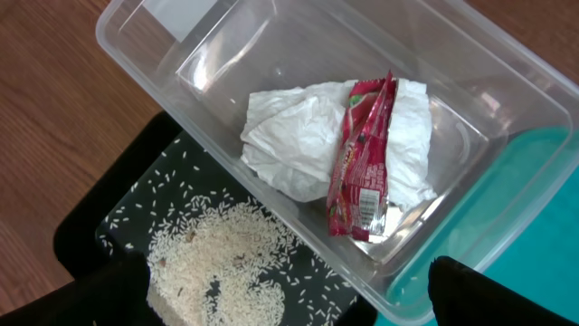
(1) Please provide the camera-relative position of the red wrapper as an (x, y, z) triple in cm, using the convention x right, y down, z forward.
Solution: (5.7, -0.4, 23.6)
